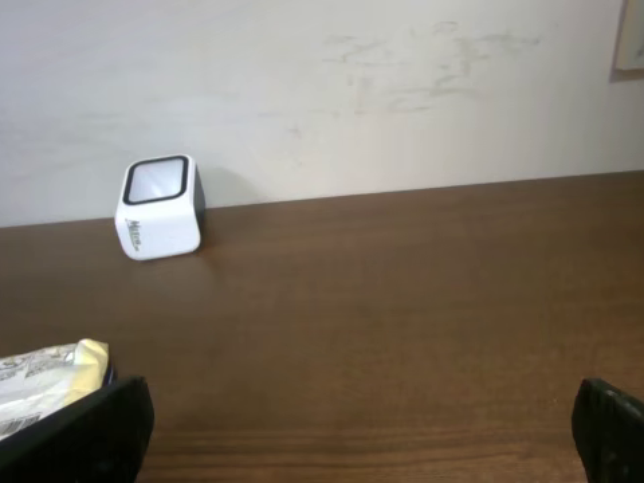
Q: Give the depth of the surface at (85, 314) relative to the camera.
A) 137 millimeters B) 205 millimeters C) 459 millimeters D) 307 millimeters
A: C
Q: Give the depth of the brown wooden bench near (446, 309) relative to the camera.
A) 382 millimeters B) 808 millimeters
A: A
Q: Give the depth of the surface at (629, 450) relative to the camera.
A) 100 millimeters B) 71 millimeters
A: B
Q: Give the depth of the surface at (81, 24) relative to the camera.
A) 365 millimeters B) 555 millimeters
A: B
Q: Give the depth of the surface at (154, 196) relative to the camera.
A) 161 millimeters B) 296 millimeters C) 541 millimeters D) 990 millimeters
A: C
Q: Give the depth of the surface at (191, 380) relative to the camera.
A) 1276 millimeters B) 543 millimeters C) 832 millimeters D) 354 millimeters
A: D
